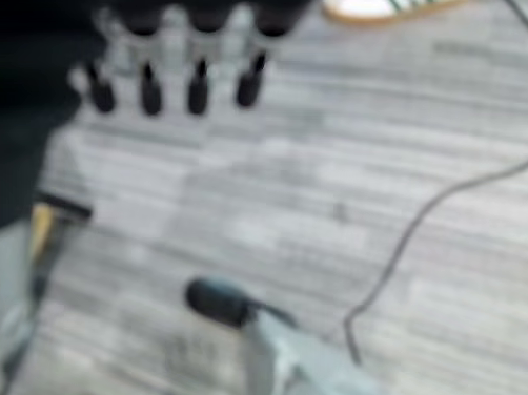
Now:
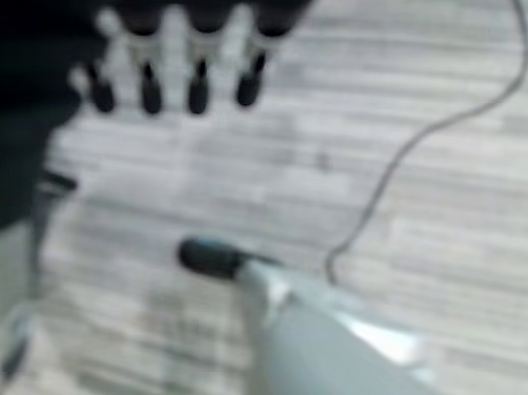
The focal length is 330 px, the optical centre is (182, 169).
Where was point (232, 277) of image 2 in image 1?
[240, 327]
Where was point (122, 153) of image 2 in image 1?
[138, 186]
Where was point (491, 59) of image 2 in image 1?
[523, 120]
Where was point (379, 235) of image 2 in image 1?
[396, 296]
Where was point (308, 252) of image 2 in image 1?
[320, 306]
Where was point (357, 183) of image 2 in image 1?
[375, 237]
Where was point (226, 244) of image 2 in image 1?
[235, 288]
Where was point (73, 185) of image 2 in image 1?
[88, 213]
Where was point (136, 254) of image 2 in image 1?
[143, 290]
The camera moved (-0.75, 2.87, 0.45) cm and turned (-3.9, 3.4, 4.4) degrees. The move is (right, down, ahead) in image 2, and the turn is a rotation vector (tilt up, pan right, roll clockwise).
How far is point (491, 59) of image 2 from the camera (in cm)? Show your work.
Same point in image 1: (523, 120)
Lens distortion: small
Corrected for the turn = (523, 120) rotated by (3.9, -3.4, -4.4) degrees = (484, 76)
Parallax in y = 76 - 59 = 17 px
Pixels from centre = 76 - 169 = -93 px
Depth = (focal length * move down - pixels from centre * move ahead) / parallax = (330 * 2.87 - (-93) * 0.45) / 17 = (947.1 - (-41.85)) / 17 = 988.95 / 17 = 58.2 cm
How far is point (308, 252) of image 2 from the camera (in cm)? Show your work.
Same point in image 1: (320, 306)
Lens distortion: small
Corrected for the turn = (320, 306) rotated by (3.9, -3.4, -4.4) degrees = (303, 268)
Parallax in y = 268 - 252 = 16 px
Pixels from centre = 268 - 169 = 99 px
Depth = (focal length * move down - pixels from centre * move ahead) / parallax = (330 * 2.87 - 99 * 0.45) / 16 = (947.1 - 44.55) / 16 = 902.55 / 16 = 56.4 cm
